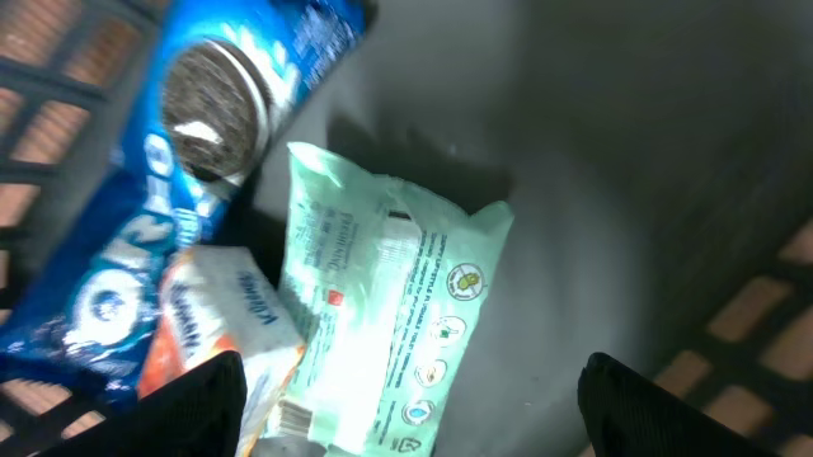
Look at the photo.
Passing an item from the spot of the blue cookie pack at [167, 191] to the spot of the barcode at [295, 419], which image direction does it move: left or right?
Right.
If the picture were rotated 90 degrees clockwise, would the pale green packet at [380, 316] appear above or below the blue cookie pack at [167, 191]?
Below.
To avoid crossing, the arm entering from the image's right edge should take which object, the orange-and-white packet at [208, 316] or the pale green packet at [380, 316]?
The pale green packet.
